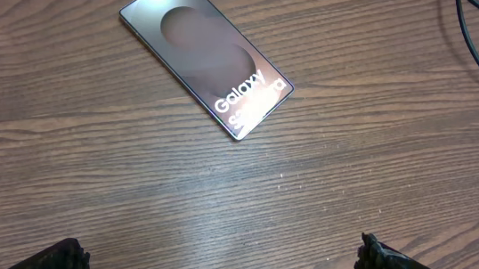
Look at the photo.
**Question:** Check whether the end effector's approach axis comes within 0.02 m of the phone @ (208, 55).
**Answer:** no

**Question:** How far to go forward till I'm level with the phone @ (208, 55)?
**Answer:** Approximately 20.8 cm.

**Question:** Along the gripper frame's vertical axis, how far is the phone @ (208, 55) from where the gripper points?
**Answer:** Up by 3.4 cm.

